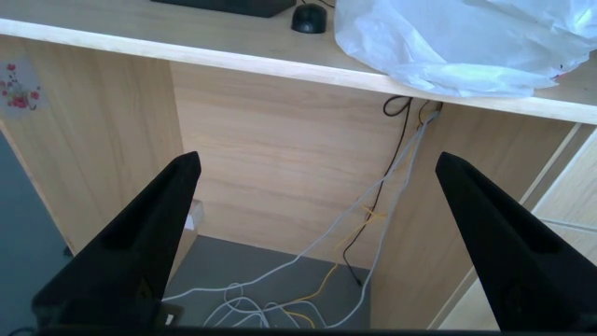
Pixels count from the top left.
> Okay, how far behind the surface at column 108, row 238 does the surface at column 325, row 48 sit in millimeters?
278
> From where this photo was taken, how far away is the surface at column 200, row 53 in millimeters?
332
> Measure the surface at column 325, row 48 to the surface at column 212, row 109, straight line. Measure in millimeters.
561
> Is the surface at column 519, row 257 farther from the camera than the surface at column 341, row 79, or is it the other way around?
surface at column 341, row 79
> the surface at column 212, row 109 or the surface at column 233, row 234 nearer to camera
surface at column 212, row 109
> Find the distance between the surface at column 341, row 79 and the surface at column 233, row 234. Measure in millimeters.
929
